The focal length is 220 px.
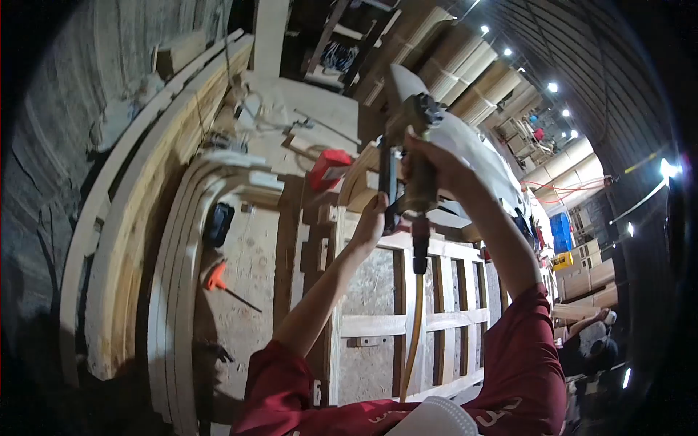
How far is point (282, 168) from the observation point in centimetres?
62.2

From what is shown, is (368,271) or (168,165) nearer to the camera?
(168,165)

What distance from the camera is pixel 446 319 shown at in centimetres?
56.8

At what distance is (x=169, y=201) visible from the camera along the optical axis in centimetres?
42.6

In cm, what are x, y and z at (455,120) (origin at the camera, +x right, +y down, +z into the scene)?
(73.4, -67.7, 121.8)

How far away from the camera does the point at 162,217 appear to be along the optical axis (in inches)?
15.63

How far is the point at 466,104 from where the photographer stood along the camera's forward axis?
1.739 m

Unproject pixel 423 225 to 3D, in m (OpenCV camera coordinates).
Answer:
(0.109, 0.002, 0.289)

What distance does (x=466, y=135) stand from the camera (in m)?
1.186

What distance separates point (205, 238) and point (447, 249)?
708 millimetres

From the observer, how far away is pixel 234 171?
484mm

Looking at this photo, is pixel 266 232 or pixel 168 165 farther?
pixel 266 232

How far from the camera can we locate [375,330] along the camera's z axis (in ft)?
1.532

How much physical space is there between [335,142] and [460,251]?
58.8 centimetres

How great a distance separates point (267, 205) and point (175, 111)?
33.7 centimetres

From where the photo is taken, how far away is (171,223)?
1.158 ft

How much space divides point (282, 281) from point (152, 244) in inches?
12.49

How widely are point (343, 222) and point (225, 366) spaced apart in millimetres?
443

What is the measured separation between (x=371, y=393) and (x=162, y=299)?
0.502 meters

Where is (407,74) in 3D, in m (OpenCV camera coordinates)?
(0.358, -0.833, 1.001)
